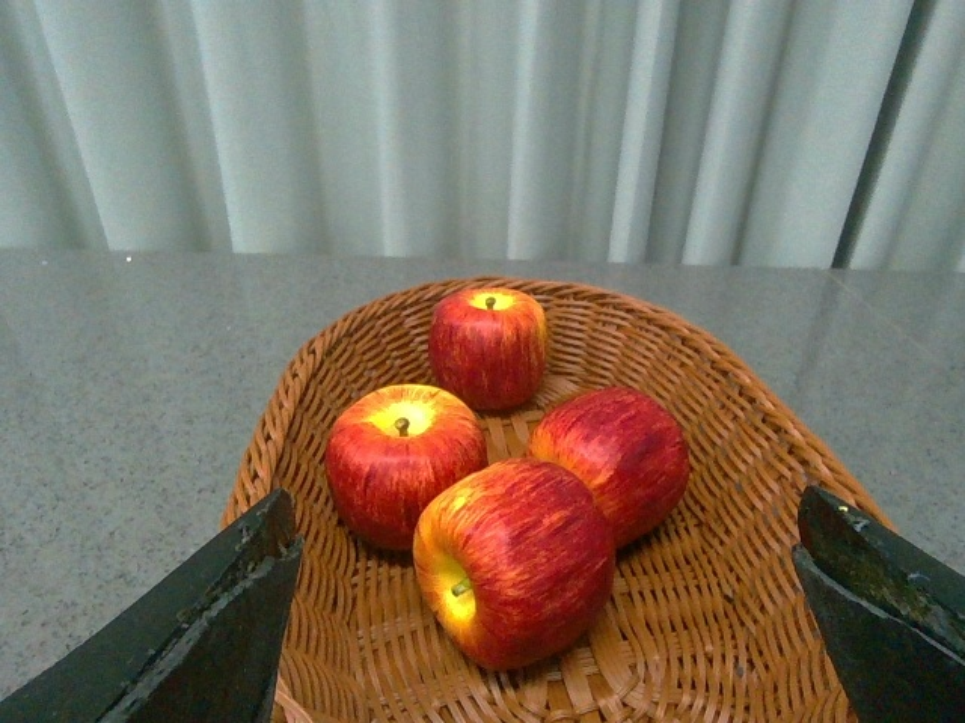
gripper tip distance to the wicker basket @ (722, 603) ... 0.189 metres
